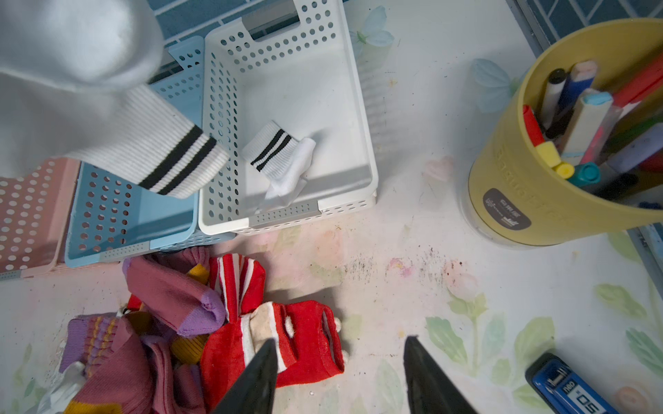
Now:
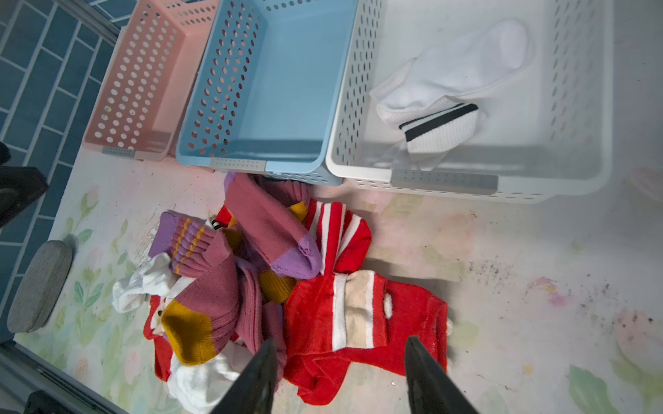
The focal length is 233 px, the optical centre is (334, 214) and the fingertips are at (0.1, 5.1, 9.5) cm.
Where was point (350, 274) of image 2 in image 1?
[253, 311]
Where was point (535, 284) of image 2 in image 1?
[390, 266]
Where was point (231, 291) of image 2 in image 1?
[138, 370]
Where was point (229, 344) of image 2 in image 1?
out of view
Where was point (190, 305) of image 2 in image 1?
[92, 400]
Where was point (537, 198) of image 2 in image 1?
[368, 203]
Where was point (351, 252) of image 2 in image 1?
[250, 292]
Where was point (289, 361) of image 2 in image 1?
out of view
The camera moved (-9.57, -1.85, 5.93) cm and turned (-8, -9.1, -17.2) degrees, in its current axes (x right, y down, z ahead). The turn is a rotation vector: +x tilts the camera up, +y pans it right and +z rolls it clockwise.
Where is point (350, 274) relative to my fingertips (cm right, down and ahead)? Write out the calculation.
Match in image 1: (253, 311)
Lens distortion: small
Corrected for the turn = (253, 311) rotated by (8, 9.1, 17.2) degrees = (276, 251)
Parallax in x = 276 − 350 = -74 px
Pixels from centre = 276 − 334 = -58 px
Depth = (focal length × move right − pixels from centre × move ahead) / parallax = (233 × (-9.57) − (-58) × 5.93) / (-74) = (-2229.81 − (-343.94)) / (-74) = -1885.87 / (-74) = 25.5 cm
Right of the camera ≈ 1.8 cm
Down from the camera ≈ 6.1 cm
Offset = (right, down, depth) − fingertips = (1.8, 6.1, 25.5) − (0.1, 5.1, 9.5) = (1.7, 1.0, 16.0) cm
Is that point where the fingertips would close? no
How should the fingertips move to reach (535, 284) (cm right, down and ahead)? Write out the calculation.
Match in image 1: (390, 266)
Lens distortion: small
Corrected for the turn = (390, 266) rotated by (8, 9.1, 17.2) degrees = (415, 255)
Parallax in x = 415 − 535 = -120 px
Pixels from centre = 415 − 334 = 81 px
Depth = (focal length × move right − pixels from centre × move ahead) / parallax = (233 × (-9.57) − 81 × 5.93) / (-120) = (-2229.81 − 480.33) / (-120) = -2710.14 / (-120) = 22.6 cm
Right of the camera ≈ 19.5 cm
Down from the camera ≈ 6.4 cm
Offset = (right, down, depth) − fingertips = (19.5, 6.4, 22.6) − (0.1, 5.1, 9.5) = (19.4, 1.3, 13.1) cm
Is that point where the fingertips would close? no
